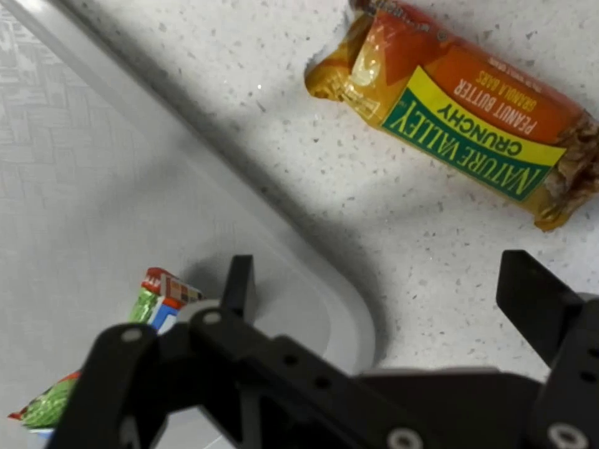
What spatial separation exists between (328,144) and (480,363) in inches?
5.72

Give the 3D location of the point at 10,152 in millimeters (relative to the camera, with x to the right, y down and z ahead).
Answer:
(-123, -31, 192)

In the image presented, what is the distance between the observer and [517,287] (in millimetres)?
147

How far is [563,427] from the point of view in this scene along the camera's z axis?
7.1 centimetres

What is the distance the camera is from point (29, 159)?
7.61 inches

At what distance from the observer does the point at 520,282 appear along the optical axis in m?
0.146

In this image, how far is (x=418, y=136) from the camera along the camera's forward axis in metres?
0.169

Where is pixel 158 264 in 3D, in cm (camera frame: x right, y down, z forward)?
(-6.7, 1.9, 21.5)

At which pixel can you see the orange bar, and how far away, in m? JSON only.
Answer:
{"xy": [468, 106], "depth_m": 0.164}

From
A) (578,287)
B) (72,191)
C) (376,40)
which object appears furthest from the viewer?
(578,287)

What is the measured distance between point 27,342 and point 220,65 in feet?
0.566

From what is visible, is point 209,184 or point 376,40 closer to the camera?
point 376,40

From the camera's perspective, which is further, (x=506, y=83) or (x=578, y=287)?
(x=578, y=287)

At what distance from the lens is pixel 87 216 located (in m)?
0.205

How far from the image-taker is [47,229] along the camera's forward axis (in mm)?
207

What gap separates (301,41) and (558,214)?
0.124 m

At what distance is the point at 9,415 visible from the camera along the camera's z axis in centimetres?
25.2

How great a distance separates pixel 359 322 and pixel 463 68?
11.7cm
